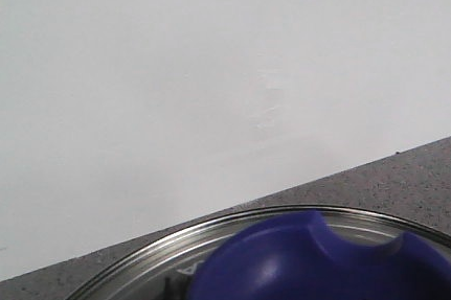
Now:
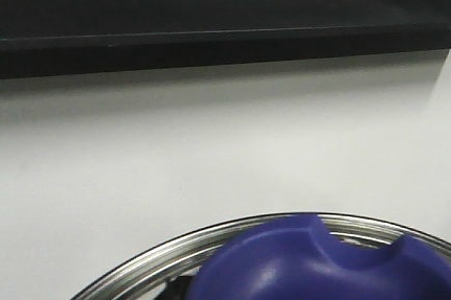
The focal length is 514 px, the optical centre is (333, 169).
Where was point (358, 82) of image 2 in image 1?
out of view
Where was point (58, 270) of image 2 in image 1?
out of view
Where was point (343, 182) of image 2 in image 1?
[261, 2]
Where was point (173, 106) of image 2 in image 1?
out of view
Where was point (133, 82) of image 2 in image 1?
out of view
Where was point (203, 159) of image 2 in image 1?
out of view
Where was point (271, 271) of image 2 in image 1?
moved
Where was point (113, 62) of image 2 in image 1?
out of view
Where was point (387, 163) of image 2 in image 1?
out of view
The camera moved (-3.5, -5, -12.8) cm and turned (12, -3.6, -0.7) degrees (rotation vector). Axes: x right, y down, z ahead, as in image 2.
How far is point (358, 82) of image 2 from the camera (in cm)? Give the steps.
In image 1: out of view, so can't triangulate
Depth ~ 46.3 cm
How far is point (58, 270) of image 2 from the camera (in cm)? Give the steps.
In image 1: out of view, so can't triangulate
Depth ~ 39.1 cm
